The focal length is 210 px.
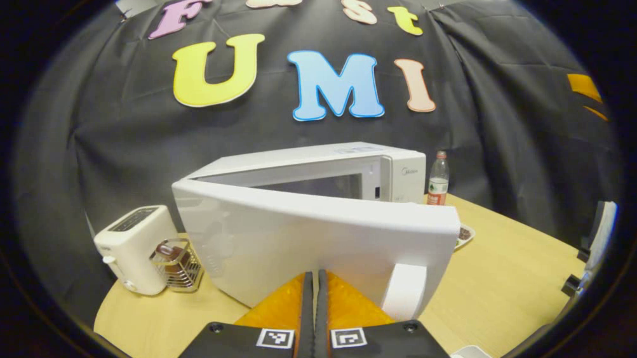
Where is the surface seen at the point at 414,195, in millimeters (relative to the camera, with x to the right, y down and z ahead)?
(187, 35, 363)

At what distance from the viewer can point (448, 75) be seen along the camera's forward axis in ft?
2.752

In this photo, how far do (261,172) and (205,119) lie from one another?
44.3 centimetres

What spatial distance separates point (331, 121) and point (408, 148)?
373 mm

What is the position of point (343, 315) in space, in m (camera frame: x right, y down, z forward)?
(0.013, 0.081, 0.084)

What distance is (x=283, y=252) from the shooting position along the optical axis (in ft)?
0.540

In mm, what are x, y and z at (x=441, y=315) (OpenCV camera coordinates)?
(222, 275, 229)

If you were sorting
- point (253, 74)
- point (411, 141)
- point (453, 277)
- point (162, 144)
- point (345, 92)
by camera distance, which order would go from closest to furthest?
1. point (453, 277)
2. point (162, 144)
3. point (253, 74)
4. point (345, 92)
5. point (411, 141)

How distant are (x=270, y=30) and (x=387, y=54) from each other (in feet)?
1.731

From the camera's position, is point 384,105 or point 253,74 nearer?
point 253,74

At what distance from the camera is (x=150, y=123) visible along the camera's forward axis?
1.624 feet

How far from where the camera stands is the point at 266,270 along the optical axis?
19.0 centimetres

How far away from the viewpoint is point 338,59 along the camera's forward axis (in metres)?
0.682

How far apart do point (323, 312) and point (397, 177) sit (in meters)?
0.301

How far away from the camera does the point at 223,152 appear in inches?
24.42

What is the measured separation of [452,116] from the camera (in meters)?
0.863

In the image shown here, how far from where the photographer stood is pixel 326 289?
11.2 cm

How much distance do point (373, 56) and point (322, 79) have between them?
0.988 ft

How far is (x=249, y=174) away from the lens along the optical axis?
304 millimetres

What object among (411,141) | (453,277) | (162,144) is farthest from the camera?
(411,141)

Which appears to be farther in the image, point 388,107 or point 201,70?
point 388,107

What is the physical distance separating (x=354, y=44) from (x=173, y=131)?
2.675ft
